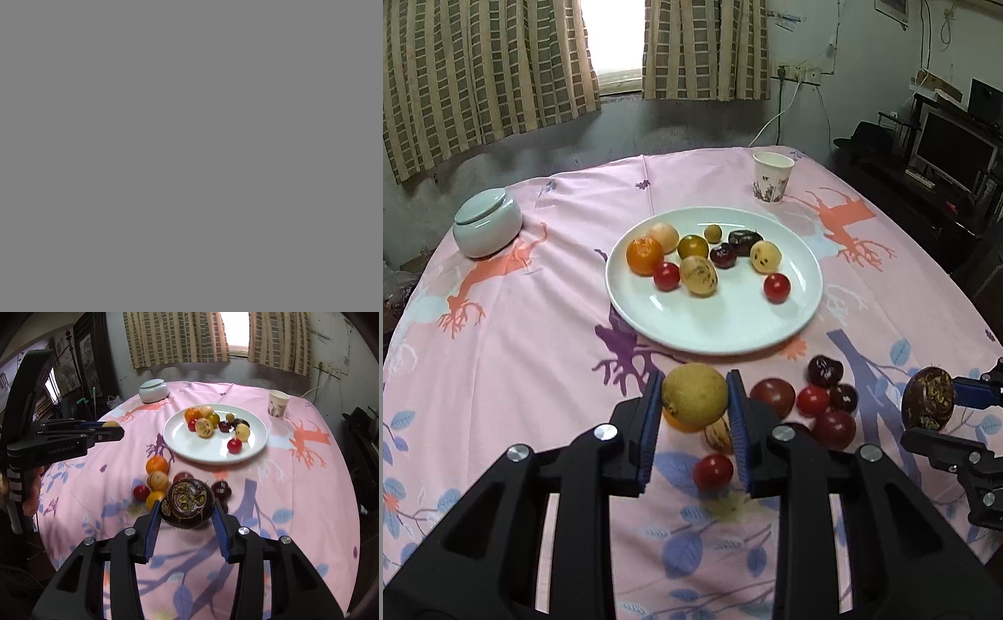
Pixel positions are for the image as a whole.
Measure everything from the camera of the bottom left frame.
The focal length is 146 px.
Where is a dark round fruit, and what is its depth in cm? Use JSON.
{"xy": [188, 503], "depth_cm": 10.3}
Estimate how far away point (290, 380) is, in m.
0.74
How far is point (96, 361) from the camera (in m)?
1.05
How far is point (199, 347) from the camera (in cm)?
79.6
